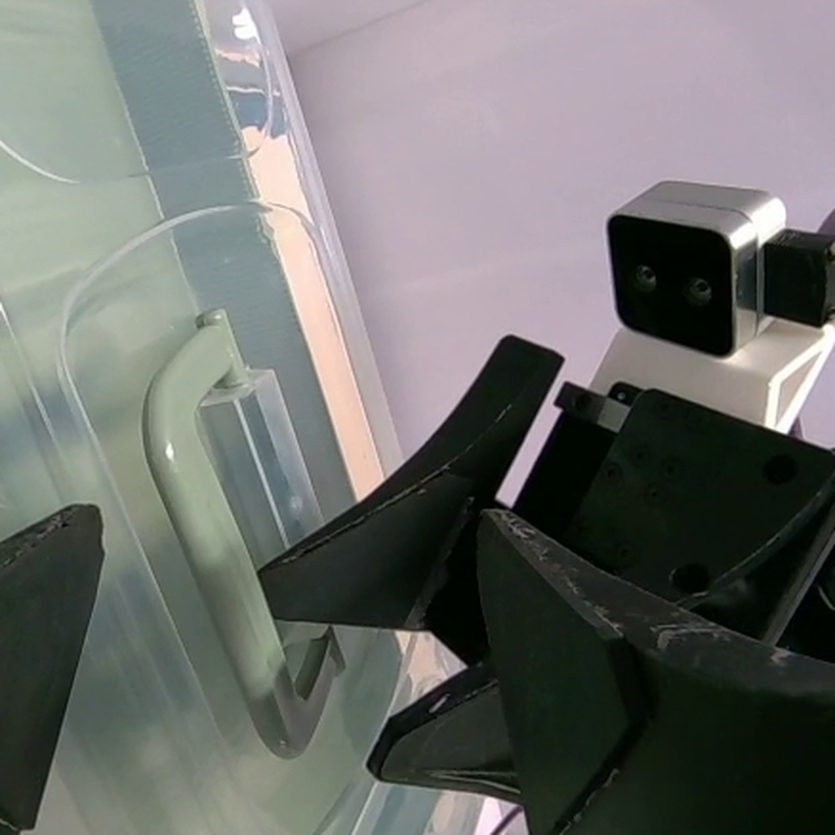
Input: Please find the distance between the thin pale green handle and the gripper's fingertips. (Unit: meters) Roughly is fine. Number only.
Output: 0.07
